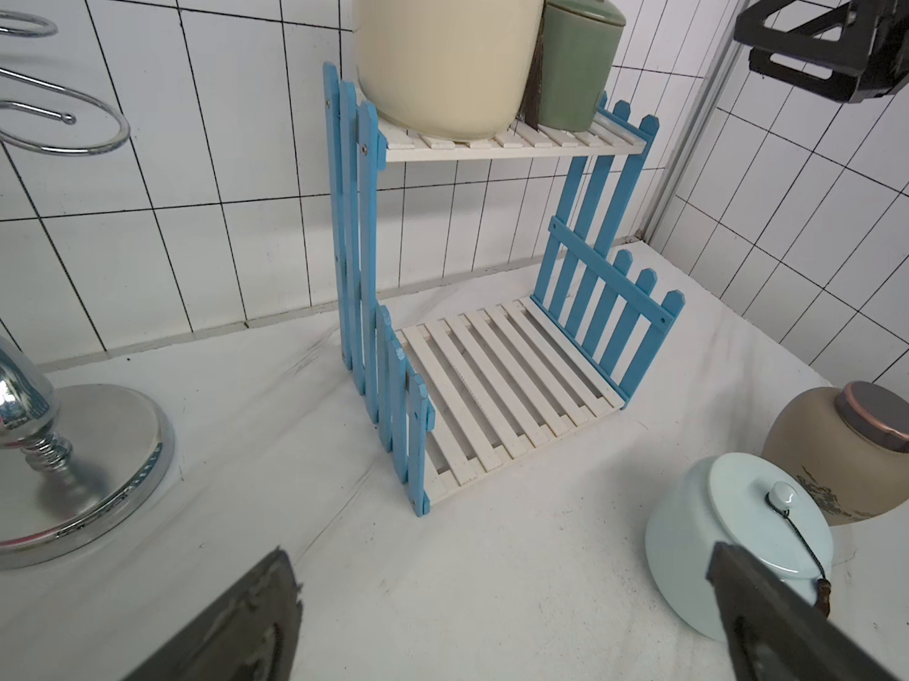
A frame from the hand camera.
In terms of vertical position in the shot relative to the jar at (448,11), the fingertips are further down.
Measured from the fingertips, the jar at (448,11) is 26.7 cm away.
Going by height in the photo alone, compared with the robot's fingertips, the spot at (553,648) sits lower.
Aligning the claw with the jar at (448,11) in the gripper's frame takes 2.6 cm left and 13.2 cm up.
